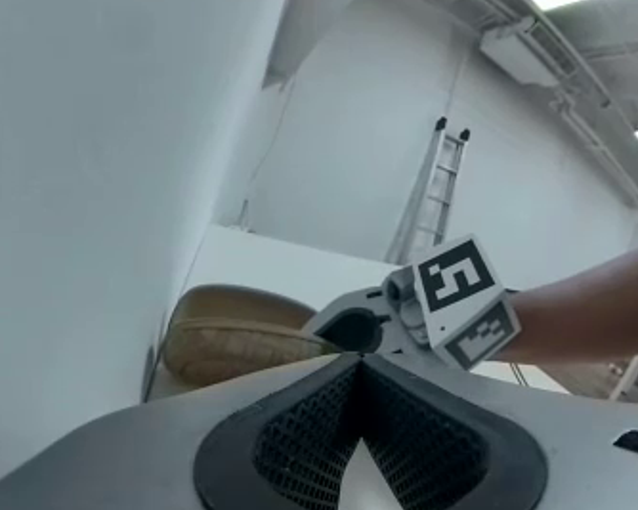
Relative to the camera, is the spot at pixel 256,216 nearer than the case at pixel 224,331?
Nope
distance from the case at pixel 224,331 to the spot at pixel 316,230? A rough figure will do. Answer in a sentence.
The vector from the case at pixel 224,331 to the spot at pixel 316,230 has a length of 3.1 metres.
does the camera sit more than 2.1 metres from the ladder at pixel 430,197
Yep
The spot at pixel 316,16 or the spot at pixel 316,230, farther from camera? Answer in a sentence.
Between the spot at pixel 316,16 and the spot at pixel 316,230, the one lying at greater depth is the spot at pixel 316,230.
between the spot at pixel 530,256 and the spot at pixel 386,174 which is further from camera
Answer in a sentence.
Given the spot at pixel 530,256 and the spot at pixel 386,174, the farther one from the lens is the spot at pixel 530,256.
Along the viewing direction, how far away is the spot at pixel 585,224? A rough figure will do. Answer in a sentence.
The z-distance from the camera to the spot at pixel 585,224 is 4.2 metres.
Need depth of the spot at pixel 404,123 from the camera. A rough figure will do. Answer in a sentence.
By my estimate, the spot at pixel 404,123 is 3.1 metres from the camera.
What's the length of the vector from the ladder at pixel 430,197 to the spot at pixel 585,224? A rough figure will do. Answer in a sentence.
The segment joining the ladder at pixel 430,197 and the spot at pixel 585,224 has a length of 3.8 metres.
